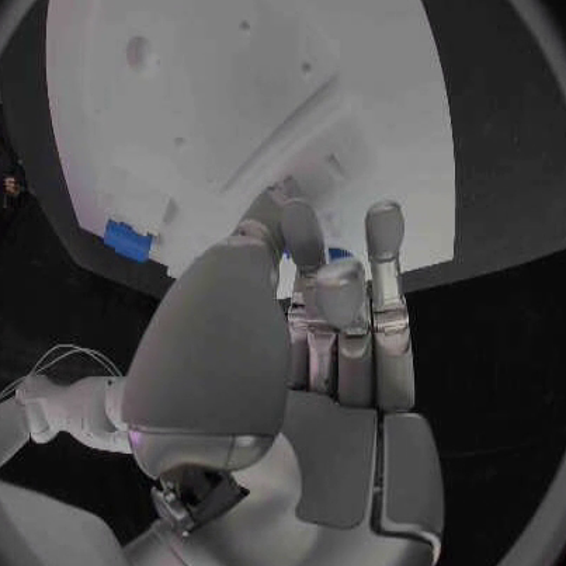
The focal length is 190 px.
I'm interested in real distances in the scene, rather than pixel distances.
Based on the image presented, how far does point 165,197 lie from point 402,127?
7.12 inches

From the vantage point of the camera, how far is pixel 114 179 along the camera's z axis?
4.41 inches

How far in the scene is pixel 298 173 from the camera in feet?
0.38

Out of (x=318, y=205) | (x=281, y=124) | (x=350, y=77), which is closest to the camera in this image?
(x=350, y=77)

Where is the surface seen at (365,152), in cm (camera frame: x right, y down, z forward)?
(5.0, -6.2, 9.7)

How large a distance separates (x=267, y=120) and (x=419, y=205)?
13.3 centimetres

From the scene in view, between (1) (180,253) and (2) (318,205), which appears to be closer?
(2) (318,205)

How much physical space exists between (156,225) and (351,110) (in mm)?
170

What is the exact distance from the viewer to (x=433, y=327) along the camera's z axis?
0.30m

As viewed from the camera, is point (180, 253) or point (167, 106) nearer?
point (167, 106)

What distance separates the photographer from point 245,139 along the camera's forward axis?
0.10 meters

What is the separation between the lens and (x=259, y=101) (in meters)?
0.08

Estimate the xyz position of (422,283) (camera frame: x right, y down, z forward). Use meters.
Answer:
(0.255, 0.001, 0.295)

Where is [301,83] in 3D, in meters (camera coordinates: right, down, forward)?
(0.009, -0.073, 0.068)

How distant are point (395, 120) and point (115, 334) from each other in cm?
85.8

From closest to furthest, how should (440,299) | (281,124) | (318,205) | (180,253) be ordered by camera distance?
(281,124), (318,205), (180,253), (440,299)

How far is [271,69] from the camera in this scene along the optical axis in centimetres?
6.3

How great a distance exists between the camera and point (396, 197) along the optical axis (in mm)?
129

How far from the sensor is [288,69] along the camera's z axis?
0.206 ft

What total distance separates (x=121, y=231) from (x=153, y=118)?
13.1cm

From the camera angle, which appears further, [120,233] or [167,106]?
[120,233]

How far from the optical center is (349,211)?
0.14 metres

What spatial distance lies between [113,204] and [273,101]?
6.66 inches
